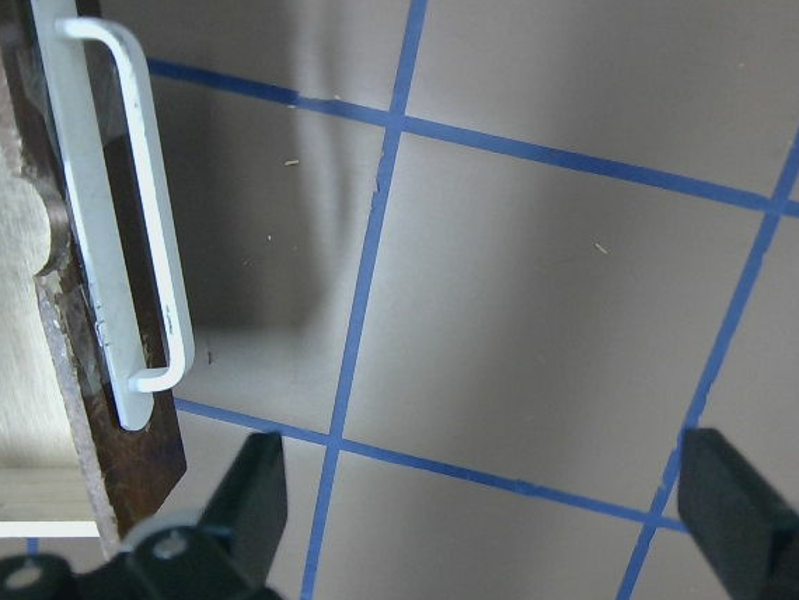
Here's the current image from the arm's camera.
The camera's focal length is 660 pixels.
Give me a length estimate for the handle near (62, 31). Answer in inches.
6.4
